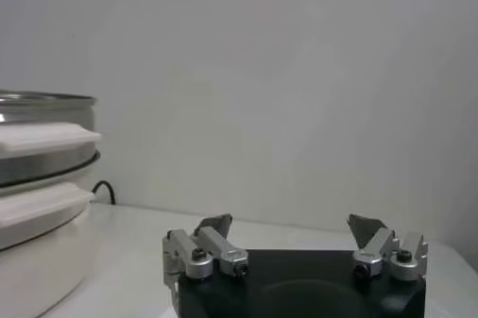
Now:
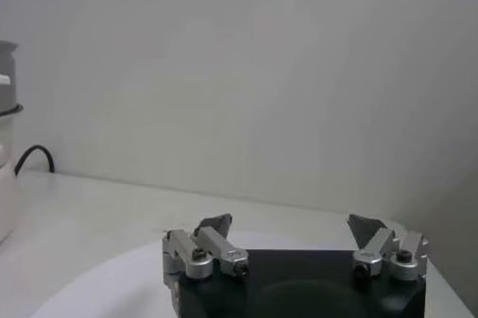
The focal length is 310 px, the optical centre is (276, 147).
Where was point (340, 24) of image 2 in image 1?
[381, 54]
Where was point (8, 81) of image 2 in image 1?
[98, 137]
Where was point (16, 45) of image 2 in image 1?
[95, 100]
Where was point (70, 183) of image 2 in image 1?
[130, 215]
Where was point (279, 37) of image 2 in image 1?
[321, 70]
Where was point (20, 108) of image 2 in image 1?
[98, 154]
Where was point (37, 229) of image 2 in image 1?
[110, 263]
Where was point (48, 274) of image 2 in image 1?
[127, 307]
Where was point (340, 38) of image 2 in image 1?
[382, 67]
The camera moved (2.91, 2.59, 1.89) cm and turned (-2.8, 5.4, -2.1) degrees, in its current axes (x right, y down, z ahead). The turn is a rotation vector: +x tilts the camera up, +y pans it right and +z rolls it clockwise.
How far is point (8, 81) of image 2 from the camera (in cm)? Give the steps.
Match in image 1: (98, 137)
Lens distortion: small
Without the rotation = (98, 137) rotated by (2.8, -5.4, 2.1) degrees = (57, 113)
Disparity in x = 57 - 8 = 49 px
Pixels from centre = 57 - 276 = -219 px
Depth = (focal length · move right - pixels from centre · move ahead) / disparity = (310 · 2.91 - (-219) · 1.89) / 49 = (902.1 - (-413.91)) / 49 = 1316.01 / 49 = 26.9 cm
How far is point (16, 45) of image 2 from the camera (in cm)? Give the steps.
Match in image 1: (95, 100)
Lens distortion: small
Without the rotation = (95, 100) rotated by (2.8, -5.4, 2.1) degrees = (54, 73)
Disparity in x = 54 - 16 = 38 px
Pixels from centre = 54 - 276 = -222 px
Depth = (focal length · move right - pixels from centre · move ahead) / disparity = (310 · 2.91 - (-222) · 1.89) / 38 = (902.1 - (-419.58)) / 38 = 1321.68 / 38 = 34.8 cm
